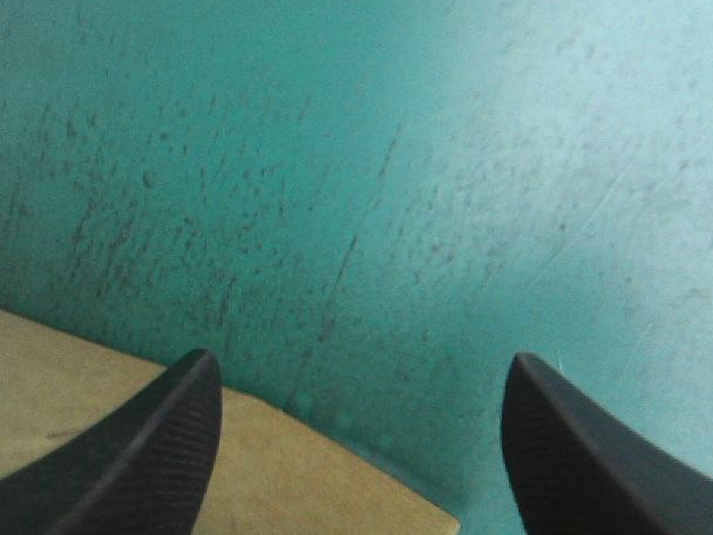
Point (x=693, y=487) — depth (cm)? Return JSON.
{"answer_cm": 7.5}

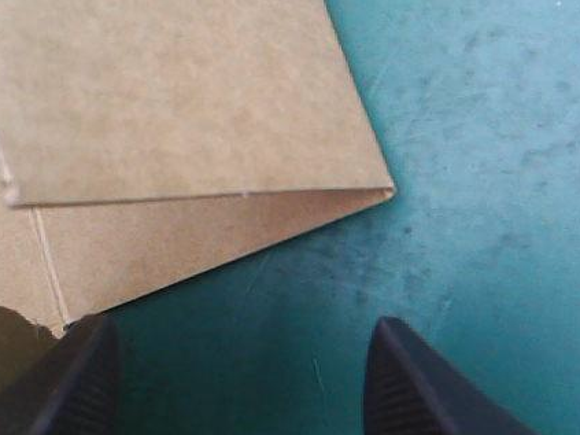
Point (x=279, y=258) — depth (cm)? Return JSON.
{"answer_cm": 17.8}

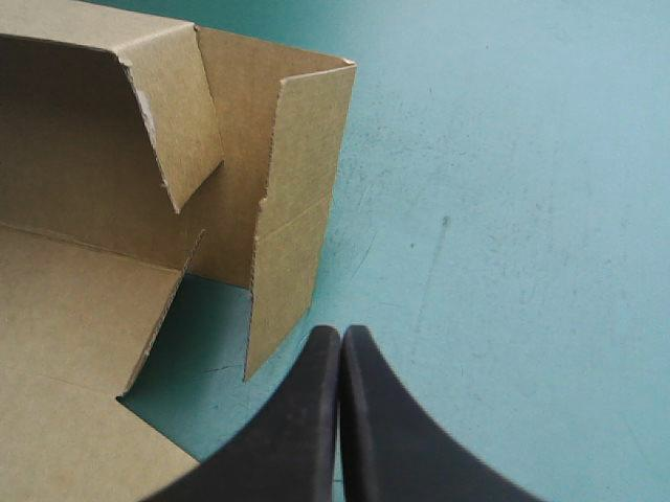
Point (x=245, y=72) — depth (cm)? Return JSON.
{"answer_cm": 29.9}

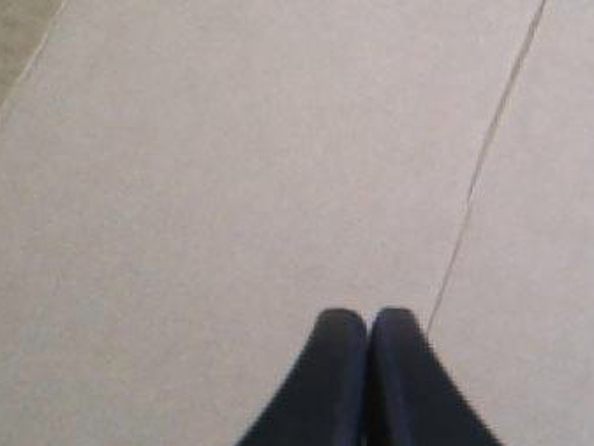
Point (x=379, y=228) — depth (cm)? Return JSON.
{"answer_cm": 34.0}

